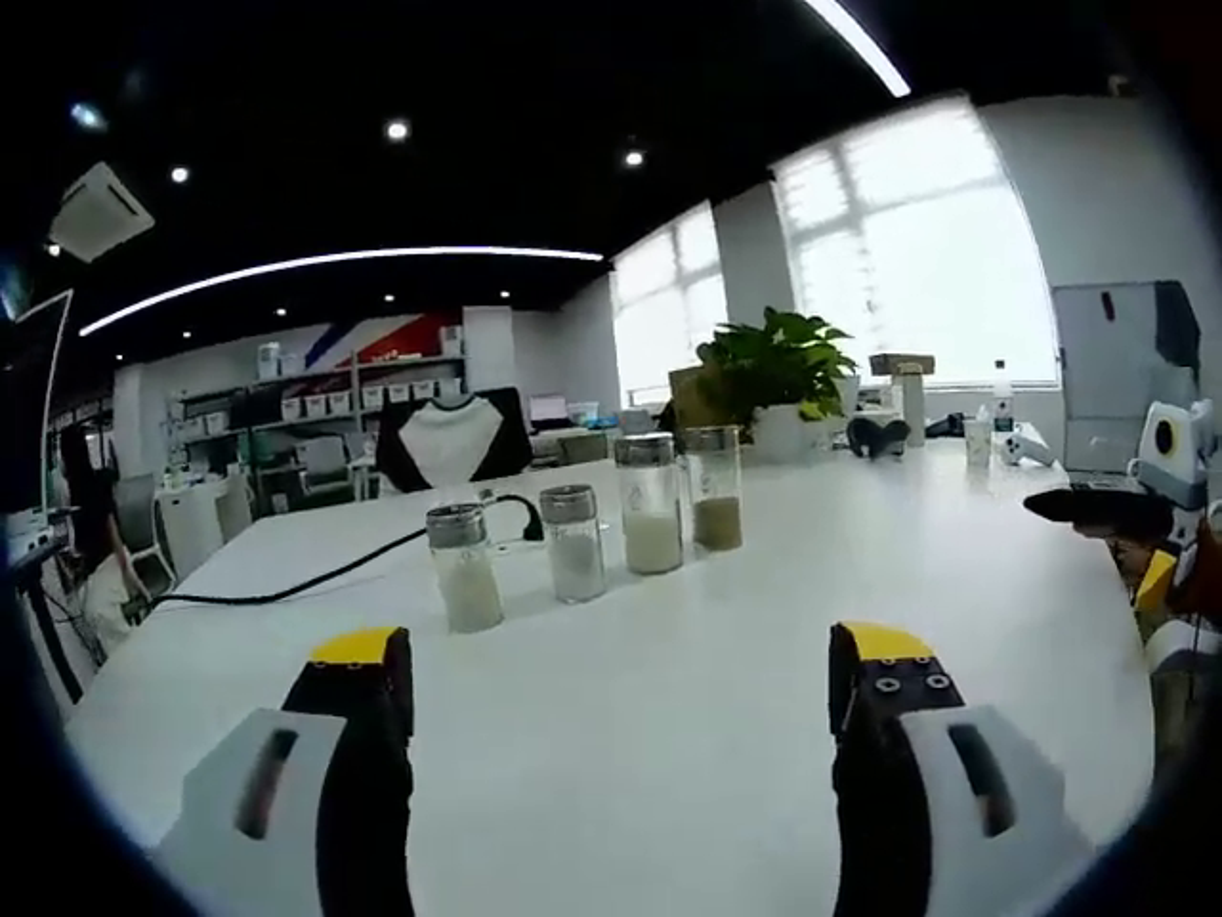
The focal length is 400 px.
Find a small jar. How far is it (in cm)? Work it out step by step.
Location: (566, 507)
Endpoints: (548, 547), (600, 539)
Size in pixels = √((600 − 548)² + (547 − 539)²) = 53 px
Actual size ≈ 4.1 cm
Depth = focal length × actual size / size in pixels = 400 × 4.1 / 53 = 30.9 cm
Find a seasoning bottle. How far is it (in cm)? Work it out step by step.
Location: (642, 457)
Endpoints: (642, 434), (658, 571)
Size in pixels = √((658 − 642)² + (571 − 434)²) = 138 px
Actual size ≈ 12.1 cm
Depth = focal length × actual size / size in pixels = 400 × 12.1 / 138 = 35.1 cm
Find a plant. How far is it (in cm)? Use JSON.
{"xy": [787, 362], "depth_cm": 81.0}
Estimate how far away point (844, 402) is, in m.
1.279
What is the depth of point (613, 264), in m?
4.240
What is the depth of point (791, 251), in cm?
237.2
